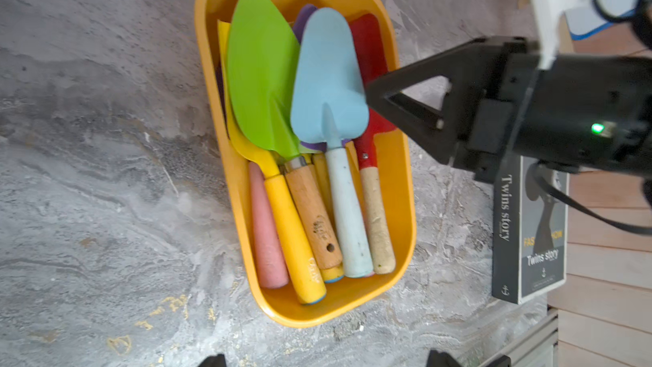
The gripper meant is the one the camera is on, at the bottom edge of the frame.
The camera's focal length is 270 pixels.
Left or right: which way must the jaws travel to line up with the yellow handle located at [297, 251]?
left
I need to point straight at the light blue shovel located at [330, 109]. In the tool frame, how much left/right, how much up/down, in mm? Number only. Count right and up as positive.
(3, 58)
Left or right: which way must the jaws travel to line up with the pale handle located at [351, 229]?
right
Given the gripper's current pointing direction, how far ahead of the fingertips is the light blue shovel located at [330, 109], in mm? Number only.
166
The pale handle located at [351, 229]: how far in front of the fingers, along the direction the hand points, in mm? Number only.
130
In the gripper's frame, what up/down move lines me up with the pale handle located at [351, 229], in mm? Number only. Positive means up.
-26
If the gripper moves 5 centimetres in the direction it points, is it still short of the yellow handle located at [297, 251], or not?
yes
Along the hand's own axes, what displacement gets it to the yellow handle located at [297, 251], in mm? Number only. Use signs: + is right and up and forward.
(-23, -35, 115)
